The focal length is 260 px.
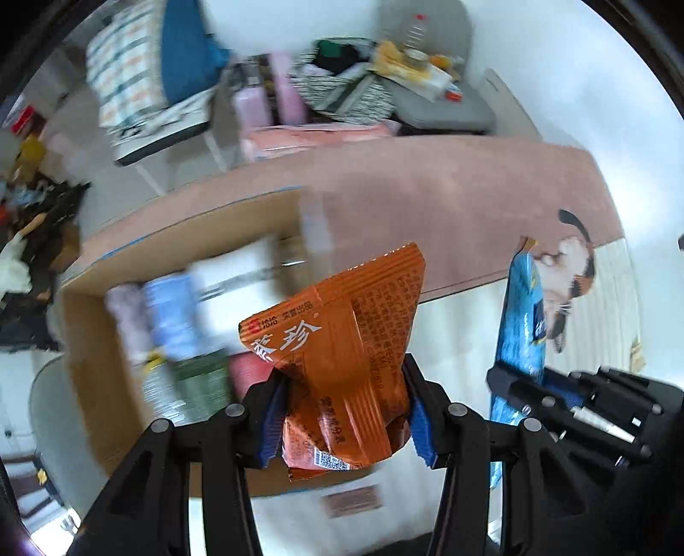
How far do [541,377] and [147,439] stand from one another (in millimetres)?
184

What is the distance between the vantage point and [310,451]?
0.095 m

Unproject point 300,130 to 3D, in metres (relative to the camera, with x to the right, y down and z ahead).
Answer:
(-0.142, -0.534, 0.753)

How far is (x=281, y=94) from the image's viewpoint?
2.083ft

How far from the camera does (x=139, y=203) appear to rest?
3.331 feet

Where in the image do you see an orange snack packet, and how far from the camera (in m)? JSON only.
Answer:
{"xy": [342, 338], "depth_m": 0.095}

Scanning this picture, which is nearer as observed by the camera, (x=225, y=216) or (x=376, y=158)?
(x=225, y=216)

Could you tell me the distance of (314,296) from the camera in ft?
0.329

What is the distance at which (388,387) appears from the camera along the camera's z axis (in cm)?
9.5

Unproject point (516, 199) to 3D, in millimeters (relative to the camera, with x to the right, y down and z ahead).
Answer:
(287, -150, 345)

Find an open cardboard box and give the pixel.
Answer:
[86, 334]

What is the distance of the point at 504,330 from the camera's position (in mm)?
128

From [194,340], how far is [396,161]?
0.350 meters

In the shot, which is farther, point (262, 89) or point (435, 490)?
point (262, 89)

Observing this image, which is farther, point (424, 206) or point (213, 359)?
point (424, 206)

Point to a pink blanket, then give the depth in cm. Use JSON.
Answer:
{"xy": [449, 201], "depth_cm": 33.4}

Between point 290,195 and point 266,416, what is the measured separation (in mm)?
192

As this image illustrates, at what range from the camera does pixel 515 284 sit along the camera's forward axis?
0.126 metres

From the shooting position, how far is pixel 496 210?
1.112 feet

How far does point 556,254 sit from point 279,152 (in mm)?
803
